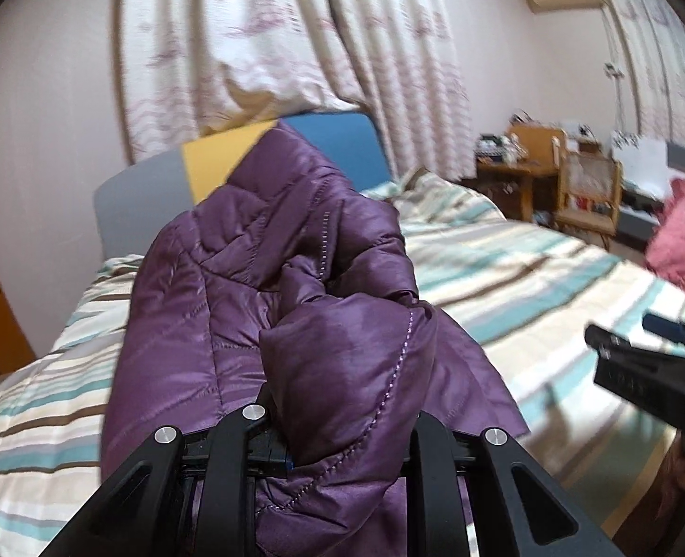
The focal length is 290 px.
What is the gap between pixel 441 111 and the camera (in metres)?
1.191

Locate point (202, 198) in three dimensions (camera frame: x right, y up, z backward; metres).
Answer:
(-0.447, 0.258, -0.833)

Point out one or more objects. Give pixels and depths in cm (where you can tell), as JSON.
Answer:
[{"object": "purple quilted jacket", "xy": [286, 302]}, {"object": "striped bed", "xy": [498, 274], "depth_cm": 35.3}]

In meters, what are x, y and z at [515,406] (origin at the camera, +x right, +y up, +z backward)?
(0.111, -0.080, -0.149)

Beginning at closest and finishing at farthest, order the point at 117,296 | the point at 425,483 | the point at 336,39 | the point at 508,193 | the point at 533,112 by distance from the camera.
the point at 425,483 < the point at 117,296 < the point at 336,39 < the point at 508,193 < the point at 533,112

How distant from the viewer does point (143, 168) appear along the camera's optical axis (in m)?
0.760

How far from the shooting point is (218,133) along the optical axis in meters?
0.928

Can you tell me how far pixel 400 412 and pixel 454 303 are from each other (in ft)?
0.899

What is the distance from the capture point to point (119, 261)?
72.1 centimetres

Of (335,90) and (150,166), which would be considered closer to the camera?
(150,166)

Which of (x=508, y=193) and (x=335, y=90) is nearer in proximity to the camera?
(x=335, y=90)

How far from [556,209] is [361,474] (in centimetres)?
183.4

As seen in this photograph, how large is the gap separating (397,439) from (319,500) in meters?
0.026

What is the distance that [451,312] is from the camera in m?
0.305

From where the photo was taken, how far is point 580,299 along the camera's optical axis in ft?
0.875

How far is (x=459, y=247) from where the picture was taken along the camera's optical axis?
1.347 ft

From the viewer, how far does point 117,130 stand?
0.820 metres

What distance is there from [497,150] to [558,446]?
1.729 metres
